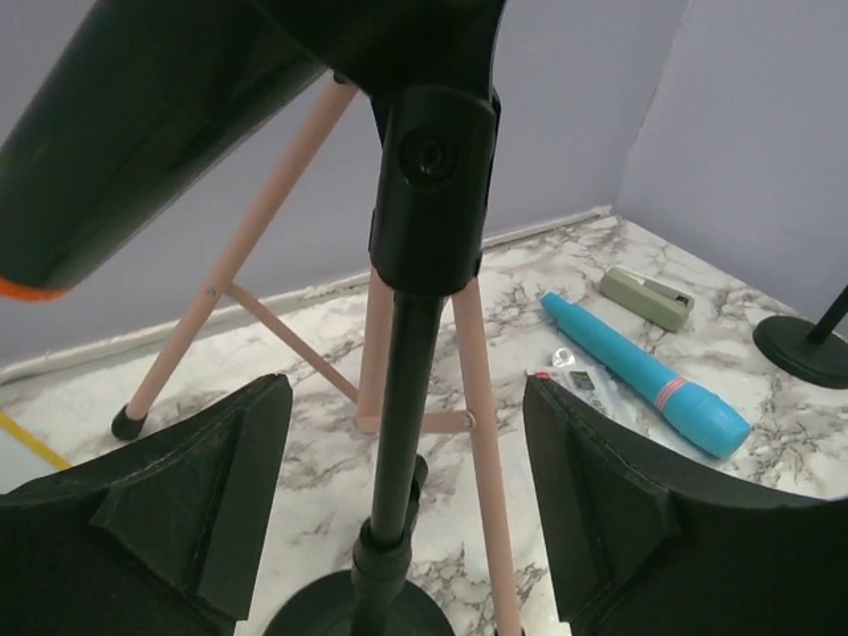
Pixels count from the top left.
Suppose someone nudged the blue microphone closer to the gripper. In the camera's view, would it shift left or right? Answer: left
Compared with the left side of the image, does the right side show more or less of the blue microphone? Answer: more
